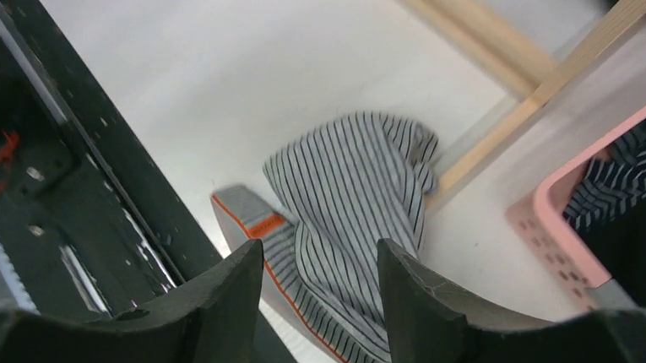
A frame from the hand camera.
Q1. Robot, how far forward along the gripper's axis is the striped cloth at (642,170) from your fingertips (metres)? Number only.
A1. 0.109

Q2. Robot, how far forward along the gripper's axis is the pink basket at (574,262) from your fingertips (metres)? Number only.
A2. 0.025

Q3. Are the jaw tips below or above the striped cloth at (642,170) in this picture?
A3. Below

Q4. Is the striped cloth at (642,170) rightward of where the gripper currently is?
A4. Yes

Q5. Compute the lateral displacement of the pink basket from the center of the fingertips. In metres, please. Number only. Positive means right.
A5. 0.147

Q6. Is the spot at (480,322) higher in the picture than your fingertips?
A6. No

